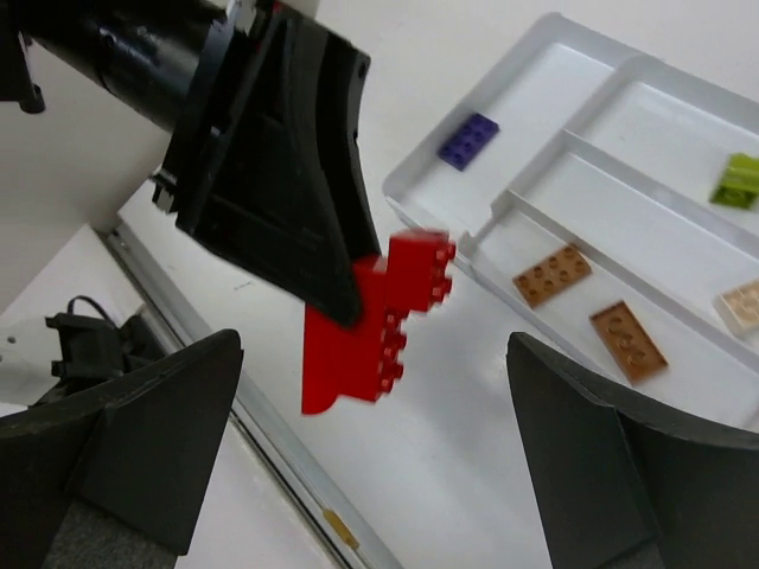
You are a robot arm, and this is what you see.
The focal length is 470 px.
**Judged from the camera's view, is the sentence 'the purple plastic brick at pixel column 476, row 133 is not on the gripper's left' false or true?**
true

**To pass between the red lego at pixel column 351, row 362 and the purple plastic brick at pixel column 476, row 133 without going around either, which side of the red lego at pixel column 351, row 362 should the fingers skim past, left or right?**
right

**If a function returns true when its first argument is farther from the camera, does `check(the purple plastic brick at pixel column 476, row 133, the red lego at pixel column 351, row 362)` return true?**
yes

